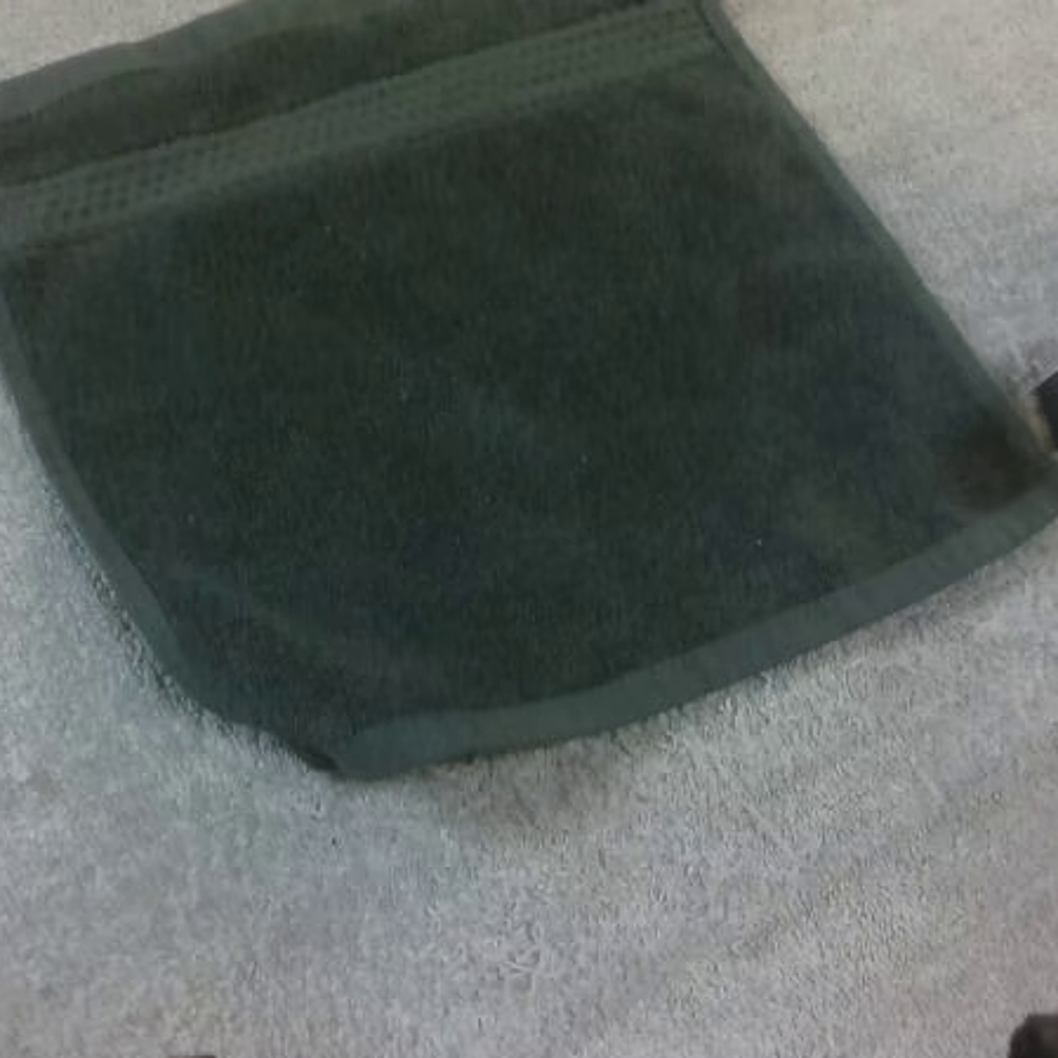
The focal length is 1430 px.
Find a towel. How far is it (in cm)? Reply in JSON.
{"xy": [472, 401], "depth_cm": 44.3}
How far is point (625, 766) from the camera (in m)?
0.41
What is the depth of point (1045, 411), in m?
0.46
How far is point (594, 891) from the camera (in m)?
0.39
